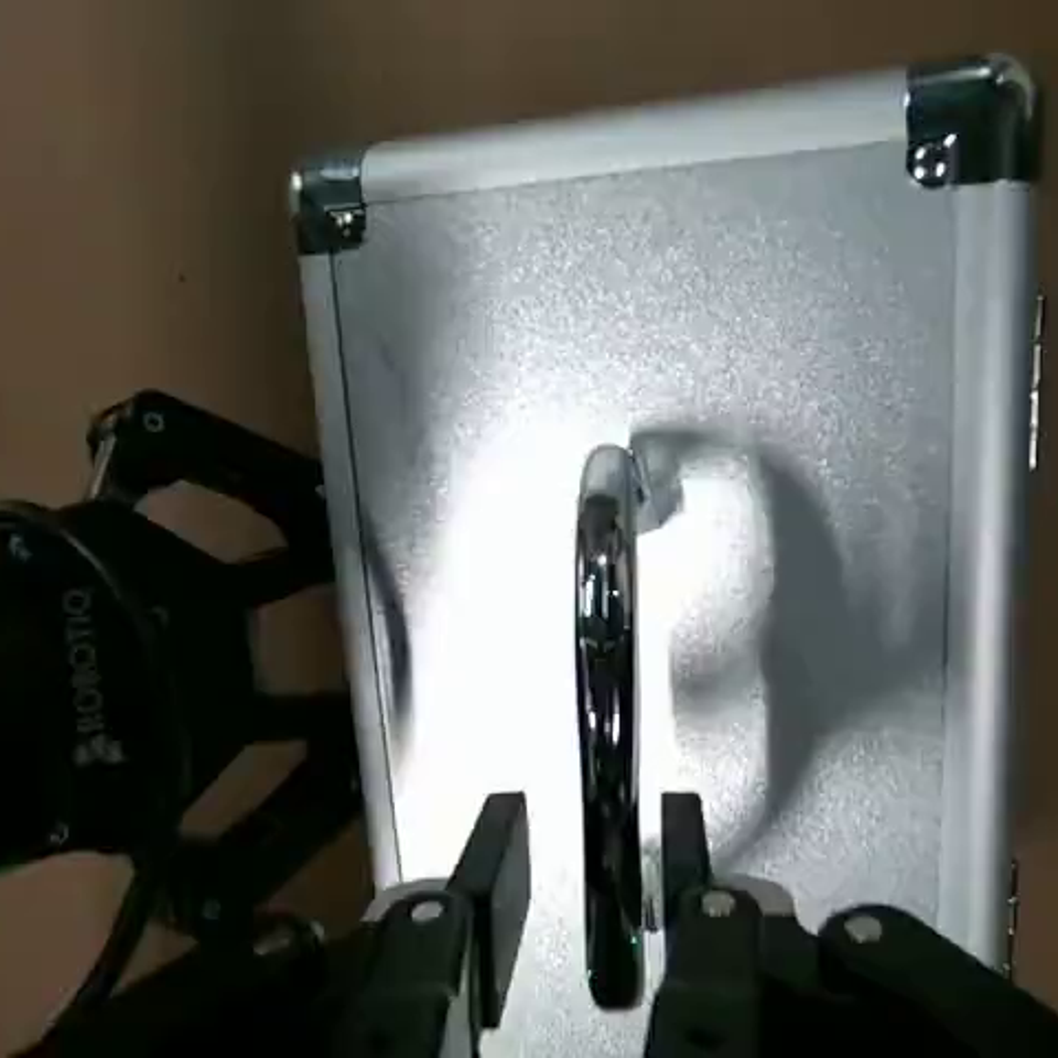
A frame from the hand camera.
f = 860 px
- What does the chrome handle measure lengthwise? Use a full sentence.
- From one end to the other, the chrome handle is roughly 3.8 inches.
